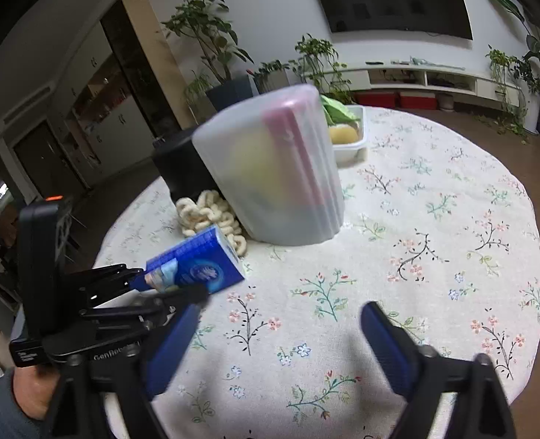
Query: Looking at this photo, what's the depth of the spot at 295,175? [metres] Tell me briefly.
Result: Relative to the camera, the spot at 295,175 sits at a depth of 0.163 m.
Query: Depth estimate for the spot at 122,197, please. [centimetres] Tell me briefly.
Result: The spot at 122,197 lies at roughly 215.1 cm from the camera.
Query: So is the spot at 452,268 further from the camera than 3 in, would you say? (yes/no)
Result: Yes.
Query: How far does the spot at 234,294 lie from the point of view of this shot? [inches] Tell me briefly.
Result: The spot at 234,294 has a depth from the camera of 7.4 in.
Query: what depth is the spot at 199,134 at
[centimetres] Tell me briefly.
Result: The z-distance from the camera to the spot at 199,134 is 16.9 cm.
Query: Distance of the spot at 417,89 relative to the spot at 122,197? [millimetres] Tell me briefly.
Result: The distance of the spot at 122,197 from the spot at 417,89 is about 3076 mm.
